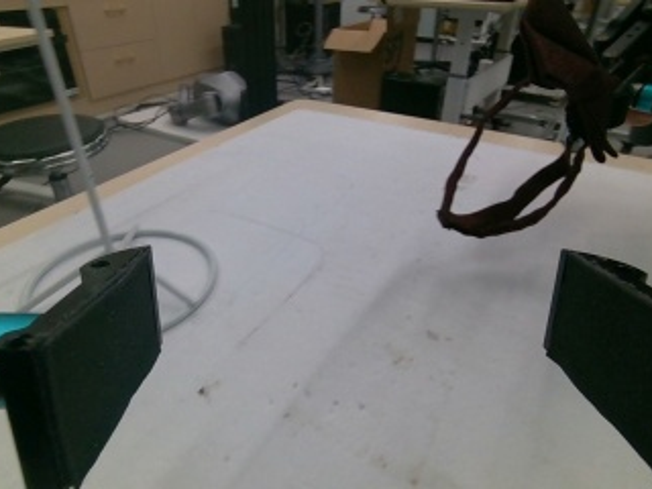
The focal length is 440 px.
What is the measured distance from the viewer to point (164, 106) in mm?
2742

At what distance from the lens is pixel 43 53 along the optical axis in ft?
0.75

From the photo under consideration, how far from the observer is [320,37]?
3.43 meters

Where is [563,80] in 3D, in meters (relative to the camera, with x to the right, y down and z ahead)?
(0.120, -0.083, 0.227)

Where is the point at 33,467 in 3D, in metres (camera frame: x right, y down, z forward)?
(-0.040, 0.031, 0.059)

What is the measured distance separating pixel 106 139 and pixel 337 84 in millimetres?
1474

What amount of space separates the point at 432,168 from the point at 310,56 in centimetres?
333.8

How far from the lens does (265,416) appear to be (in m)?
0.23

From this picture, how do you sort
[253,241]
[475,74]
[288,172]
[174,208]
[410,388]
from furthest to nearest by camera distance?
[475,74]
[288,172]
[174,208]
[253,241]
[410,388]

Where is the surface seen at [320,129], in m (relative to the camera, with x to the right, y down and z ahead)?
(-0.008, -0.160, 0.616)

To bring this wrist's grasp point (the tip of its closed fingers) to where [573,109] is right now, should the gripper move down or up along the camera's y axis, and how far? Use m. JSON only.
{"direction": "up", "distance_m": 0.083}

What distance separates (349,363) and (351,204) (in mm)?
200

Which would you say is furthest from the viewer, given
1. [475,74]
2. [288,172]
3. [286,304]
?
[475,74]

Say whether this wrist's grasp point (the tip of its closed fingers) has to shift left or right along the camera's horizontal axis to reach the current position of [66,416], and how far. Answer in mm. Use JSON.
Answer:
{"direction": "left", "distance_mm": 41}

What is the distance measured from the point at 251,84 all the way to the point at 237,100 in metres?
0.88

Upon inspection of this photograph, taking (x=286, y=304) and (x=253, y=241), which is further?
(x=253, y=241)

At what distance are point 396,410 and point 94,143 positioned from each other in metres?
1.12

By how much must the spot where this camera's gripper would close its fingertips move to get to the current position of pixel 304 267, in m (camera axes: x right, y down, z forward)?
(-0.022, 0.011, 0.234)

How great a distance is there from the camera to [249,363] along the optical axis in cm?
26.6

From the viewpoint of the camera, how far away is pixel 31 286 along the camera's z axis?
1.034 feet

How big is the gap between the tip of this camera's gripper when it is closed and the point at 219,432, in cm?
15.7

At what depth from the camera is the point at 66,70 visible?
2.44m

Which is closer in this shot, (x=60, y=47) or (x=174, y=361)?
(x=174, y=361)

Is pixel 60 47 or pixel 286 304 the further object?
pixel 60 47

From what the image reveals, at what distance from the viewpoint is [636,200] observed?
0.46m

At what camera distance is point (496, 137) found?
648 mm

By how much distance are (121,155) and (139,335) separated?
2340mm
